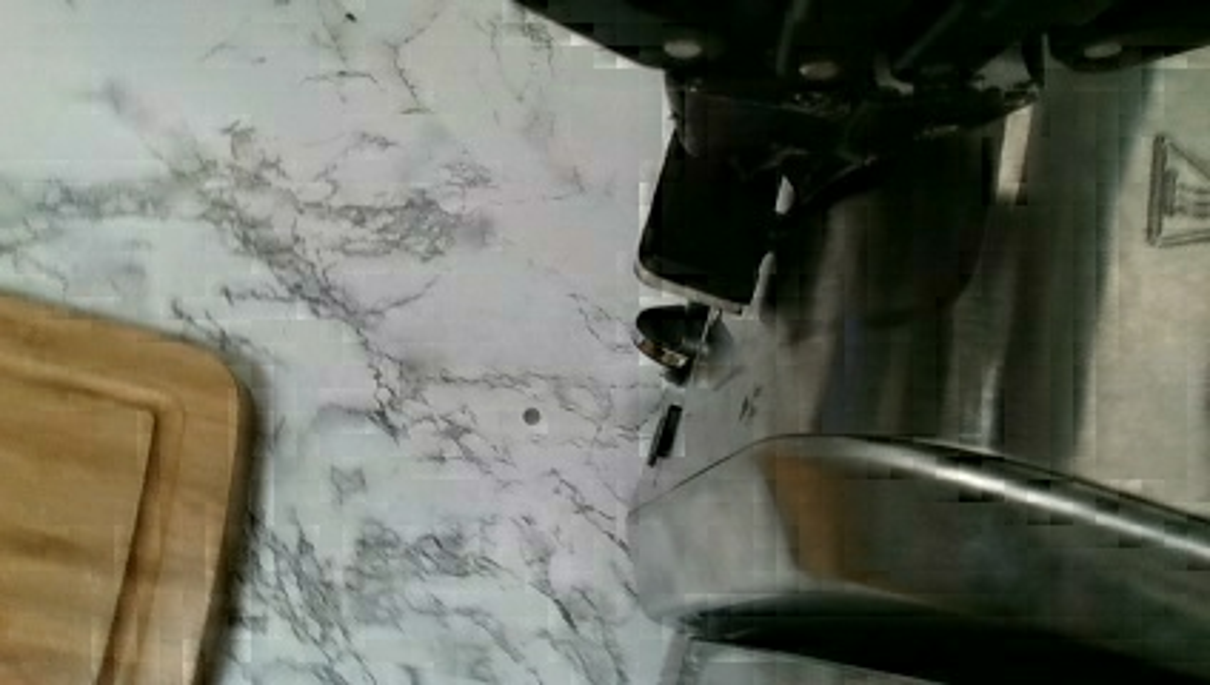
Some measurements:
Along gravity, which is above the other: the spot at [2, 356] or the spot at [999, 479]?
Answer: The spot at [999, 479].
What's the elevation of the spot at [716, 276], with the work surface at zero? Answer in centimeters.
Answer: Around 14.8 centimeters.
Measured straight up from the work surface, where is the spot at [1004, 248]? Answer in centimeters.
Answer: Around 18.2 centimeters.
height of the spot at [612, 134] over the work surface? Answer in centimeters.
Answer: Around 0.0 centimeters.
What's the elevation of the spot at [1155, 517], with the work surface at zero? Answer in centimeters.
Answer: Around 18.5 centimeters.
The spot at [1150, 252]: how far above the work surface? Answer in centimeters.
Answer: Around 18.8 centimeters.
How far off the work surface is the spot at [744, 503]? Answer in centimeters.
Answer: Around 14.1 centimeters.
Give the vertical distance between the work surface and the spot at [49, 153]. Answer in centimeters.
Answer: Around 0.0 centimeters.
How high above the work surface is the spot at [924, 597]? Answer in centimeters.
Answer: Around 17.0 centimeters.
